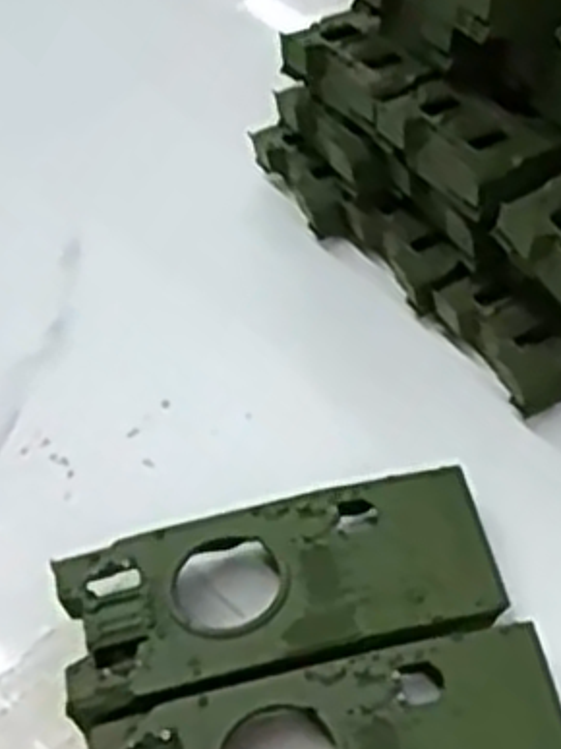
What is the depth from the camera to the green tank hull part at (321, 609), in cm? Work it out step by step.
Opposite edges: (67, 672), (494, 557)
True span across the line of sight ≈ 11.0 cm
Span in the image = √((494 − 67)² + (672 − 557)²) = 442 px
Focal length ≈ 1290 px
Depth = focal length × true span / span in the image = 1290 × 11.0 / 442 = 32.1 cm
